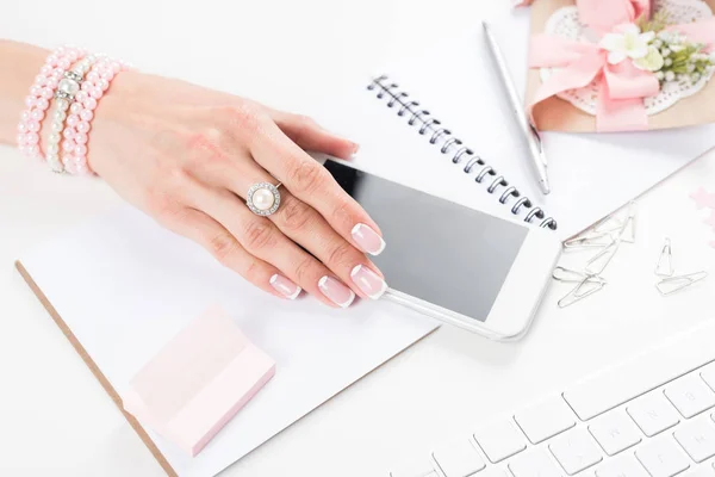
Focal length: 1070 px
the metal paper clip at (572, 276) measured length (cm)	2.6
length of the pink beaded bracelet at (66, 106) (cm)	6.4
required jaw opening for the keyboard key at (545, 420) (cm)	1.5
